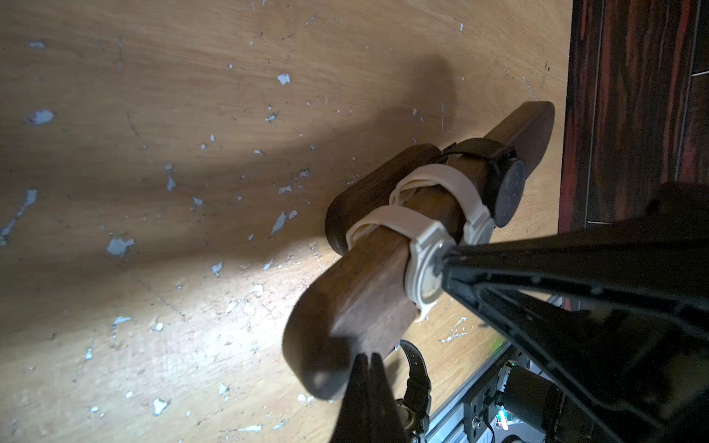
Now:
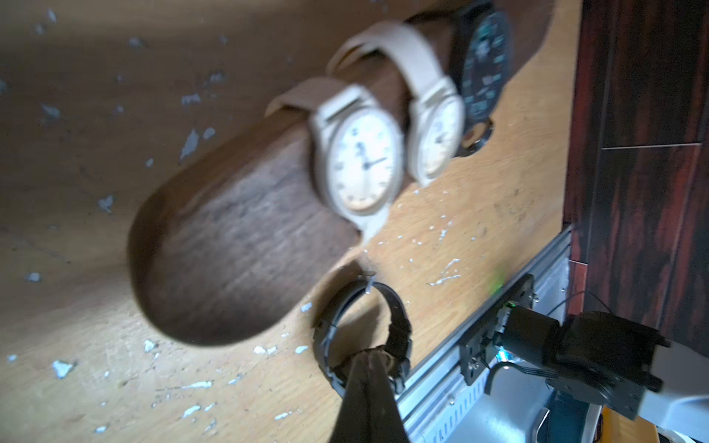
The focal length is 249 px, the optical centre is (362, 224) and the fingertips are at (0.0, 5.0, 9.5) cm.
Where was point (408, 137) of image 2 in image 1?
[459, 246]
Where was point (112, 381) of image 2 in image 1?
[190, 421]
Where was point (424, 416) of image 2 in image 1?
out of view
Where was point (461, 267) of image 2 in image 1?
[467, 326]
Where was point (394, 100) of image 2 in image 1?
[447, 216]
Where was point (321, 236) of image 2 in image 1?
[399, 317]
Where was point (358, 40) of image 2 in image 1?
[423, 176]
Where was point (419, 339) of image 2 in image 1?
[430, 394]
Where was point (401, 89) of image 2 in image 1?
[456, 212]
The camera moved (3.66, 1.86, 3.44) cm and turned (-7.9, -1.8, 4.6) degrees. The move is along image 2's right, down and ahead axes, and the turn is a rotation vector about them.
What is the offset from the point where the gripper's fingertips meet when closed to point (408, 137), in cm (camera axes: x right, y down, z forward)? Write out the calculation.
Same point in image 1: (459, 246)
Lens distortion: small, but non-square pixels can throw off triangulation
Depth by eye: about 8.9 cm
Right of the camera: about 1.7 cm
Down from the camera: about -2.9 cm
Offset = (right, down, depth) - fingertips = (1.7, -2.9, 8.9) - (0.0, 5.0, 9.5) = (1.7, -7.9, -0.6) cm
Between the fingers? no
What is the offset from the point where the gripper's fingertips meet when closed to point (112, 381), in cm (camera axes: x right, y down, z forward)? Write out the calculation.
Same point in image 1: (190, 421)
Lens distortion: small
Without the rotation = (190, 421) rotated by (7.9, 1.8, -4.6) degrees = (230, 378)
Shift in x = 230 - 112 = 118 px
Pixels from centre = 230 - 362 = -132 px
Depth = (focal length * move right - pixels from centre * move ahead) / shift = (249 * 3.66 - (-132) * 3.44) / 118 = (911.34 - (-454.08)) / 118 = 1365.42 / 118 = 11.6 cm
Right of the camera: about -11.7 cm
Down from the camera: about 6.9 cm
Offset = (right, down, depth) - fingertips = (-11.7, 6.9, 11.6) - (0.0, 5.0, 9.5) = (-11.7, 1.9, 2.1) cm
Between the fingers? no
